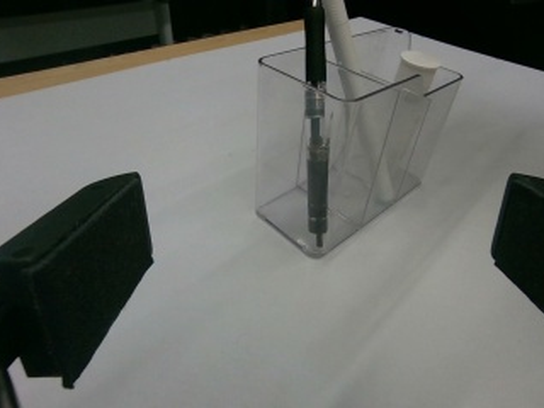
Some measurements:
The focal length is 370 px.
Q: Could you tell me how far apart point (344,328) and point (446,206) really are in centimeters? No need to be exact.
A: 13 cm.
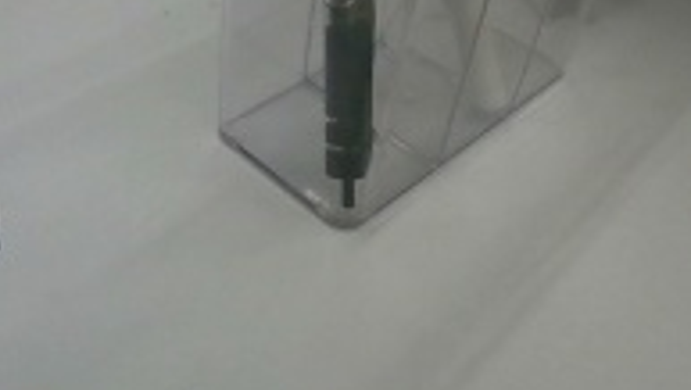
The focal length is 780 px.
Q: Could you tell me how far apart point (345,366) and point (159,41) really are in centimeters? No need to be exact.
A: 15 cm.
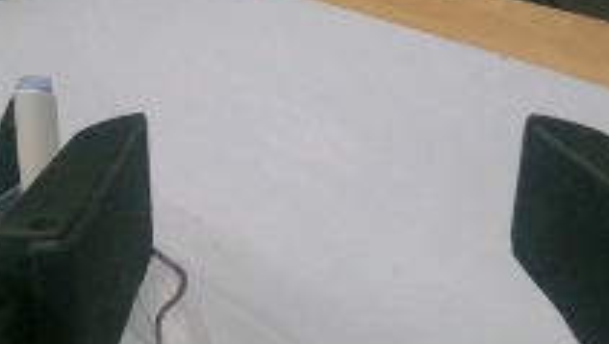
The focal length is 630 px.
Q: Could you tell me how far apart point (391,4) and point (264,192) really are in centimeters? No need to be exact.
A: 23 cm.
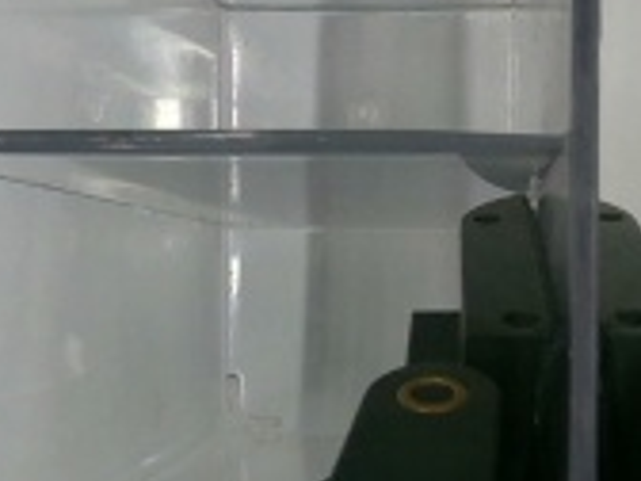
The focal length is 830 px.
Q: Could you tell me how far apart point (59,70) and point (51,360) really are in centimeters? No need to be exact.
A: 5 cm.
